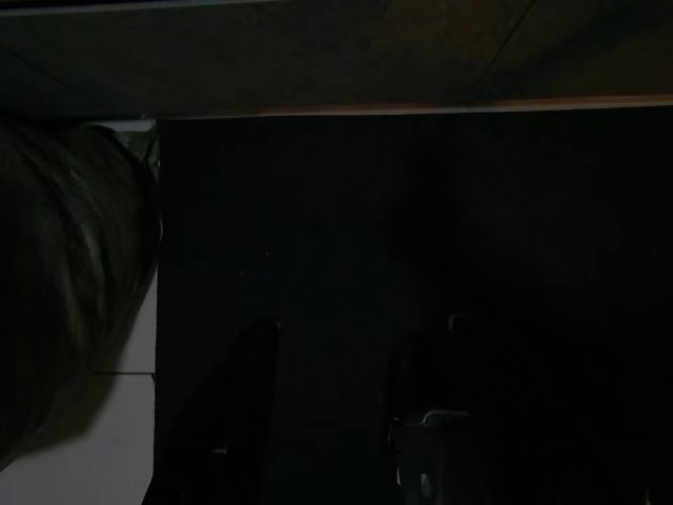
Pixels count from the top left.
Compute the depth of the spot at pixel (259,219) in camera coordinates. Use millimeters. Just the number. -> 631
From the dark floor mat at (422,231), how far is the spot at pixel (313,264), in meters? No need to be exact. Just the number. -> 0.16
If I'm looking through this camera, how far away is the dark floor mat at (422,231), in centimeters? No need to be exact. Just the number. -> 62
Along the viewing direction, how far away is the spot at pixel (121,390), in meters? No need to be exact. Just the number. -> 0.66
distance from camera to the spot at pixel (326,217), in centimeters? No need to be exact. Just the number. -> 63
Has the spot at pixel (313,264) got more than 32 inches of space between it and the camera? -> no
